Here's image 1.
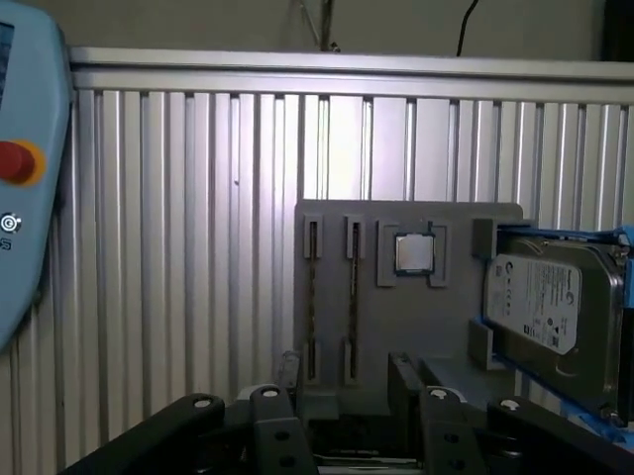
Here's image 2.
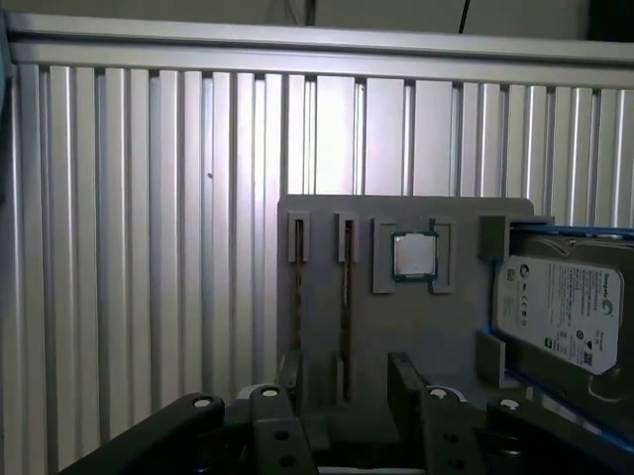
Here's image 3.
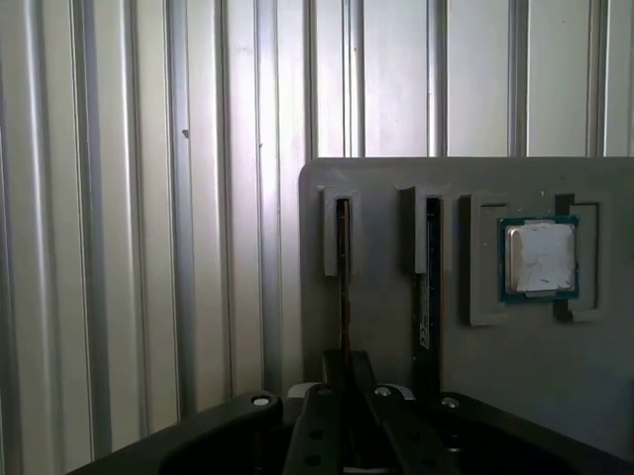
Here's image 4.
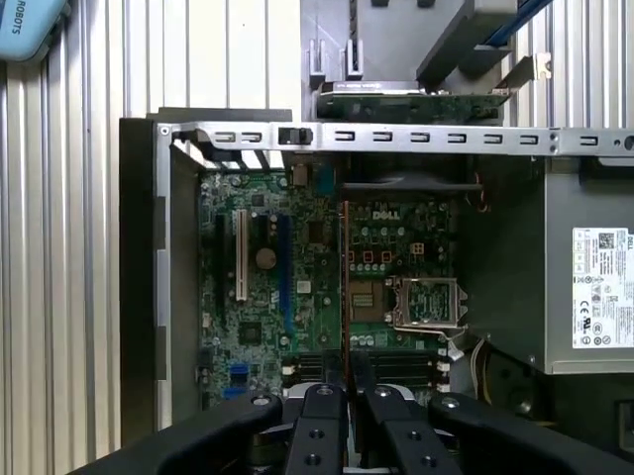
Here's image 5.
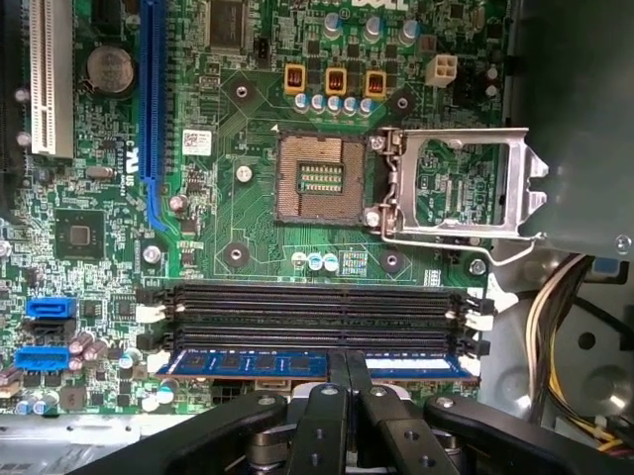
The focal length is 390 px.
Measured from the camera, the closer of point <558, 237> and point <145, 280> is point <558, 237>.
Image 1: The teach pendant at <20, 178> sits 30.4 cm from the camera.
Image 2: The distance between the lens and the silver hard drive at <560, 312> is 23.7 cm.
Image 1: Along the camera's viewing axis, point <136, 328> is 35.3 cm out.
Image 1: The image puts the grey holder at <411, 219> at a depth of 34.7 cm.
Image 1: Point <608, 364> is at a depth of 21.4 cm.
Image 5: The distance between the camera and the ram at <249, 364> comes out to 17.3 cm.
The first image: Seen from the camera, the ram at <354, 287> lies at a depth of 34.8 cm.
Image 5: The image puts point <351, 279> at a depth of 18.9 cm.
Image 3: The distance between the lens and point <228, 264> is 17.9 cm.
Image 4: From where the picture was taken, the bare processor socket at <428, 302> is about 38.9 cm away.
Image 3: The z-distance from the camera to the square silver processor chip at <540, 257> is 16.9 cm.
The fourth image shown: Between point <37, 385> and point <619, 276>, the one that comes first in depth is point <619, 276>.
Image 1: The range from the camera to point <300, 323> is 35.2 cm.
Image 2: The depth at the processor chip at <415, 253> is 29.7 cm.
